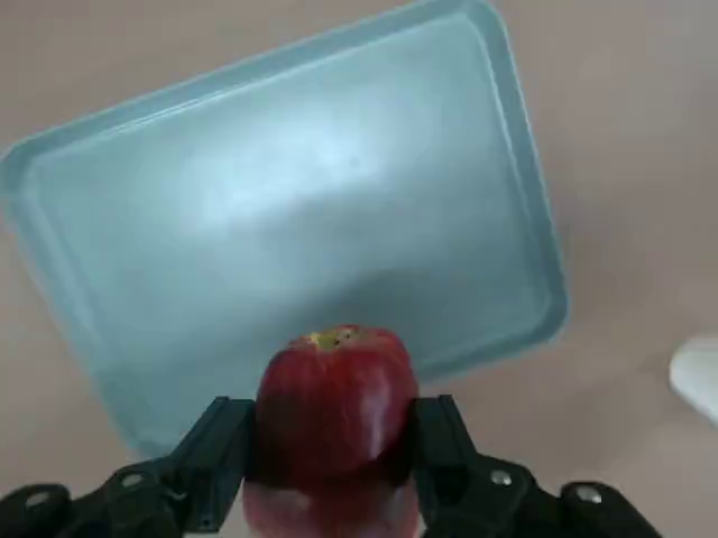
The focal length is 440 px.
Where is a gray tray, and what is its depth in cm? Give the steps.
Pixel: (344, 176)
Opposite edges: (56, 317), (535, 154)
Size in pixels = sqrt((535 - 56)^2 + (317 - 154)^2) = 506 px
Actual size ≈ 36.7 cm
Depth = focal length * actual size / size in pixels = 440 * 36.7 / 506 = 31.9 cm
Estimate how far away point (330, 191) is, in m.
0.307
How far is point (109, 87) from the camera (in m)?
0.289
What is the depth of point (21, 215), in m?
0.301
